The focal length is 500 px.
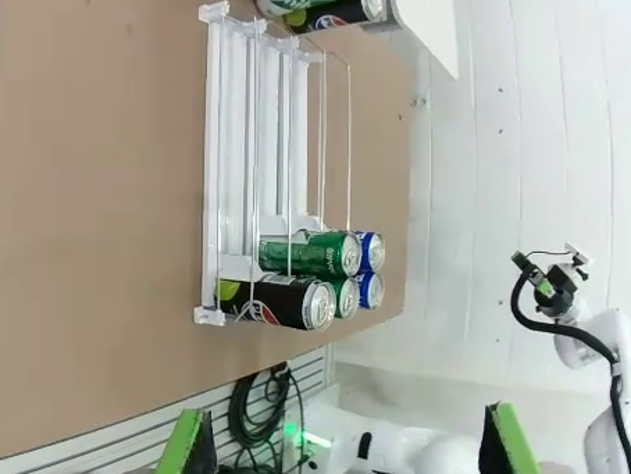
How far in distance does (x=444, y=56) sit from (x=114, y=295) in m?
1.279

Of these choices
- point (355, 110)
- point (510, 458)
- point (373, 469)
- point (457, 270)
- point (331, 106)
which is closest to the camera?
point (510, 458)

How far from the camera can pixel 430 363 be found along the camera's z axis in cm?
210.7

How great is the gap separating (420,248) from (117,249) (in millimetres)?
1811

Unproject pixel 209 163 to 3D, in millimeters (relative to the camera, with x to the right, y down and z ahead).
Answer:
(-122, -86, 572)

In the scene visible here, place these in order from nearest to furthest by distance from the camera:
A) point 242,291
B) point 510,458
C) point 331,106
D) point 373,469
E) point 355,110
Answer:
point 510,458 < point 242,291 < point 331,106 < point 355,110 < point 373,469

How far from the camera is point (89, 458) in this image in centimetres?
59.7

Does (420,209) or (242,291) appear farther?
(420,209)

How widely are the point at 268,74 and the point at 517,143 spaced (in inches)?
59.68

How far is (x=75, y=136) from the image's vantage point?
0.421 meters

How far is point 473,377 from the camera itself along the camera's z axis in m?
1.991

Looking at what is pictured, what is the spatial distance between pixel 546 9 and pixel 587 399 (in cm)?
156.4

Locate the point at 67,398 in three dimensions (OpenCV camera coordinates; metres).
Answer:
(-0.234, 0.153, 0.420)

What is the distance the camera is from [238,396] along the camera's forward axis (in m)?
0.865

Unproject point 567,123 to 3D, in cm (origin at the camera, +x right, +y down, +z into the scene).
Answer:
(98.9, -44.9, 177.0)

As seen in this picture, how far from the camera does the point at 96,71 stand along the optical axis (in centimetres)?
43.5

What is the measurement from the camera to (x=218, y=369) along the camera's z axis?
2.006ft

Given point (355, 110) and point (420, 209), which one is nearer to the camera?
point (355, 110)

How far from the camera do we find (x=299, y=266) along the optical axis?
0.607 meters

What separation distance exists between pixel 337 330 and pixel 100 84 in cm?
59.2

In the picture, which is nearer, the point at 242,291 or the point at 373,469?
the point at 242,291

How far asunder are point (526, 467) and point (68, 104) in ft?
1.473

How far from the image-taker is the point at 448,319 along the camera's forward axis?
2075 millimetres
